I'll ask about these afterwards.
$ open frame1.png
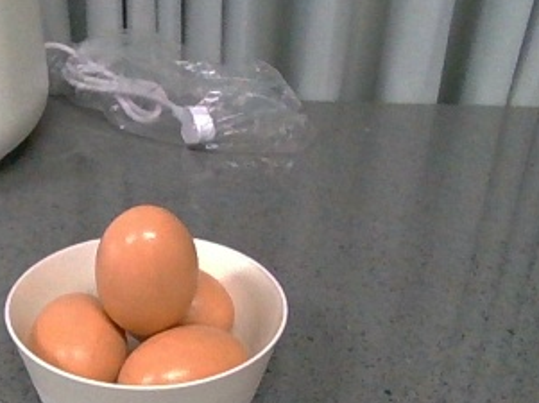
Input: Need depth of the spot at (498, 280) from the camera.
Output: 43.1 centimeters
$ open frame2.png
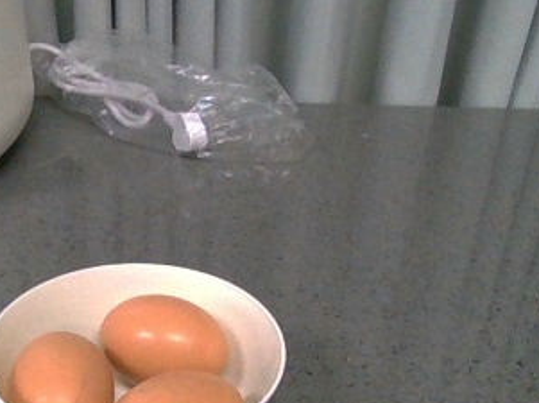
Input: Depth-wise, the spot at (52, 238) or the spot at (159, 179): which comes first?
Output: the spot at (52, 238)
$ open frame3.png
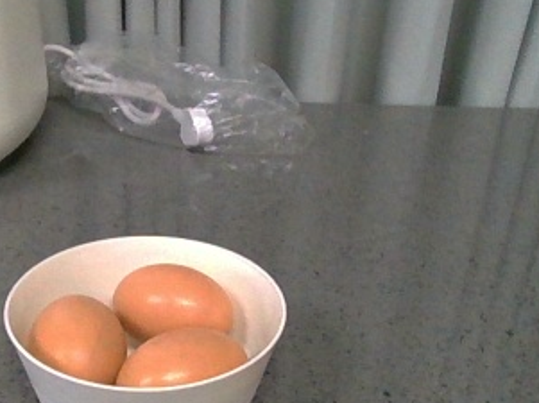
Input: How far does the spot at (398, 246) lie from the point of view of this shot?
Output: 46.4 centimeters
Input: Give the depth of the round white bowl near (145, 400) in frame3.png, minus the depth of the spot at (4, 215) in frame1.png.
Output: -20.9 centimeters
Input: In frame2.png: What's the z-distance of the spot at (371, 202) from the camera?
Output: 51.5 centimeters
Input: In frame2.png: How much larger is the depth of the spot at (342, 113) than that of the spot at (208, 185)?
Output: 16.6 centimeters
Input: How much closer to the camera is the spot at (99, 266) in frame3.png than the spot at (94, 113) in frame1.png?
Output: 32.6 centimeters
